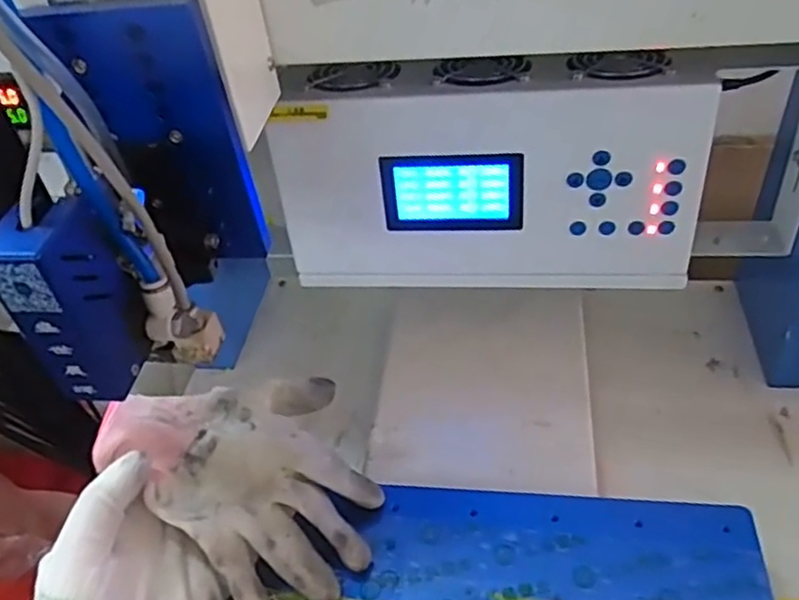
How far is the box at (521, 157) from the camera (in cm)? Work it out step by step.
Opposite edges: (269, 151), (710, 151)
Real size ≈ 28.4 cm
Size in pixels = 710 - 269 = 441 px
Focal length ≈ 700 px
Distance from the camera = focal length · real size / size in pixels = 700 · 28.4 / 441 = 45.1 cm
